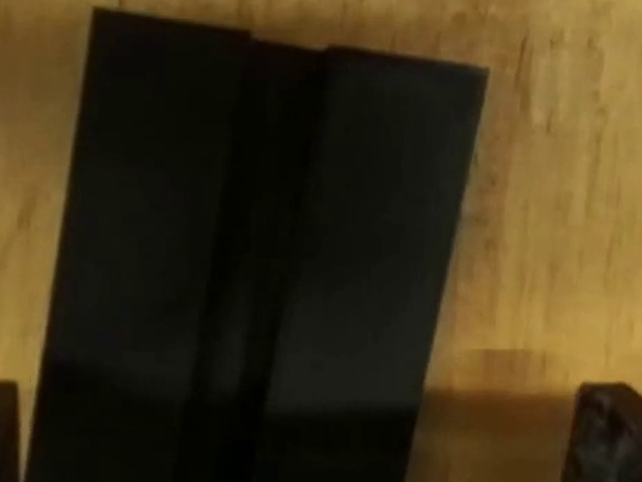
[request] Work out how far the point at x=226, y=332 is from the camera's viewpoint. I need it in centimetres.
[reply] About 16.1 cm.
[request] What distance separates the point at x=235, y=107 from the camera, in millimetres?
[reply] That's 156 mm.
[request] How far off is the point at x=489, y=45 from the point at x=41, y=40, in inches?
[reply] They're about 2.9 in apart.
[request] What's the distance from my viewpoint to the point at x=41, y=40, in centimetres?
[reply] 16.5 cm, roughly.
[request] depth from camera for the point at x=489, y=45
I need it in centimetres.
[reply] Close to 18.0 cm.
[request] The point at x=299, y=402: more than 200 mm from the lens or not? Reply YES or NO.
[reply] NO
